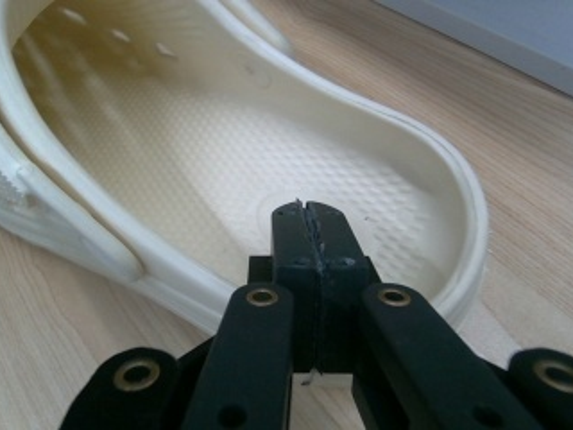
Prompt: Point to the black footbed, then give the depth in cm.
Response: I can't see the black footbed here.

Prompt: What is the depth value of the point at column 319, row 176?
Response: About 16.4 centimetres from the camera.

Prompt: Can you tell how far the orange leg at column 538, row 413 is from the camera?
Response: I can't find the orange leg in this picture.

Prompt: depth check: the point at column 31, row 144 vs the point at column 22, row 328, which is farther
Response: The point at column 22, row 328, it's more distant.

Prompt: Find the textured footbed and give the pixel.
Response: column 253, row 169

